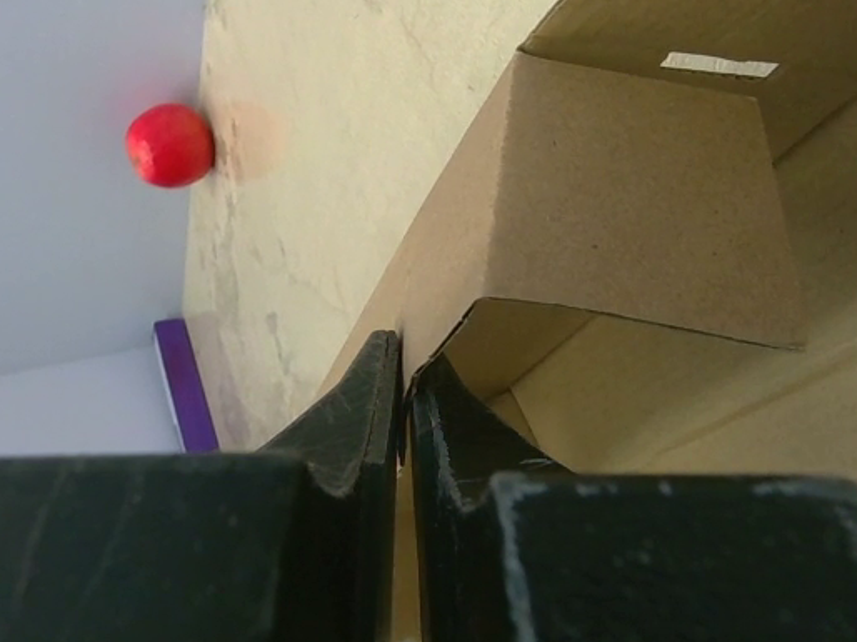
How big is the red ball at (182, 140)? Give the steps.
Real size ≈ 7.4 cm
Edge pixels: (134, 164), (209, 127)
Size in the image = √((209 − 134)² + (164 − 127)²) = 84 px
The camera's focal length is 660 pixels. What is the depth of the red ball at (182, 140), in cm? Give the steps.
Depth = focal length × real size / size in the image = 660 × 7.4 / 84 = 58.1 cm
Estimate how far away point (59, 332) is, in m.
0.81
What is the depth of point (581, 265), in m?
0.10
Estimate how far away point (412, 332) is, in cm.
12.7
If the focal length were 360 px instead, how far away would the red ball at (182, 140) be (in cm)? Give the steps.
Depth = focal length × real size / size in the image = 360 × 7.4 / 84 = 31.7 cm
